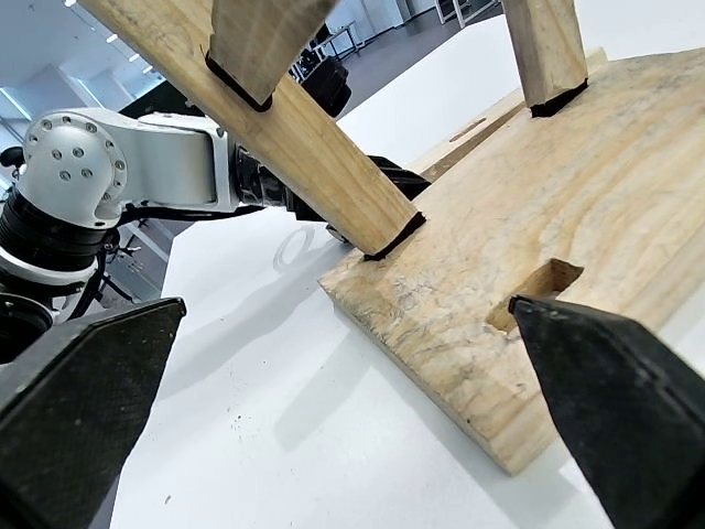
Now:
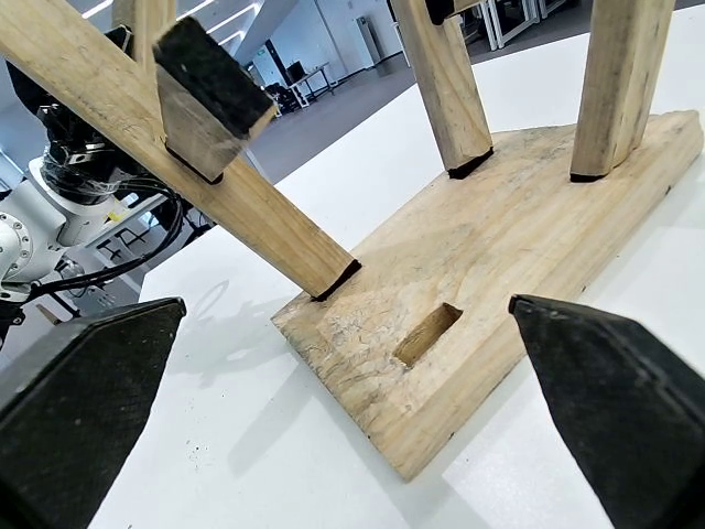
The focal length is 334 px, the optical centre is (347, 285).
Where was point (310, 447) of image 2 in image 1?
[374, 425]
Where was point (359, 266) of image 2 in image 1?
[423, 220]
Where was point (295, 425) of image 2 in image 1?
[353, 399]
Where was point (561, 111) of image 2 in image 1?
[658, 45]
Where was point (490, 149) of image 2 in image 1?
[585, 81]
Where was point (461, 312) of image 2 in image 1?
[580, 269]
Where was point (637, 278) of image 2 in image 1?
out of view
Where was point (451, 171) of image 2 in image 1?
[535, 107]
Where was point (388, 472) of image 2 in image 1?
[481, 461]
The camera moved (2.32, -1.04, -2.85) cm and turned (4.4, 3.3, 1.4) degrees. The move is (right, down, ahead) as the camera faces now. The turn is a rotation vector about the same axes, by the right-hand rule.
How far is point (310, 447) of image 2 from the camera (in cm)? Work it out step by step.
Same point in image 1: (374, 425)
Lens distortion: small
With the camera's turn undone = (374, 425) rotated by (-4.4, -3.3, -1.4) degrees = (359, 455)
Disparity in x = 359 − 310 = 49 px
Pixels from centre = 359 − 347 = 12 px
Depth = (focal length × move right − pixels from centre × move ahead) ÷ disparity = (334 × 2.32 − 12 × (-2.85)) ÷ 49 = (774.88 − (-34.2)) ÷ 49 = 809.08 ÷ 49 = 16.5 cm
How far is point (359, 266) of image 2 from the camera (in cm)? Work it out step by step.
Same point in image 1: (423, 220)
Lens distortion: small
With the camera's turn undone = (423, 220) rotated by (-4.4, -3.3, -1.4) degrees = (401, 245)
Disparity in x = 401 − 359 = 42 px
Pixels from centre = 401 − 347 = 54 px
Depth = (focal length × move right − pixels from centre × move ahead) ÷ disparity = (334 × 2.32 − 54 × (-2.85)) ÷ 42 = (774.88 − (-153.9)) ÷ 42 = 928.78 ÷ 42 = 22.1 cm
